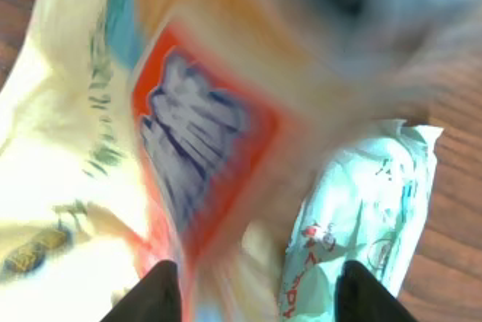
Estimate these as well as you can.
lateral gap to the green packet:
Right: 1.7 inches
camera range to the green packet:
7.3 inches
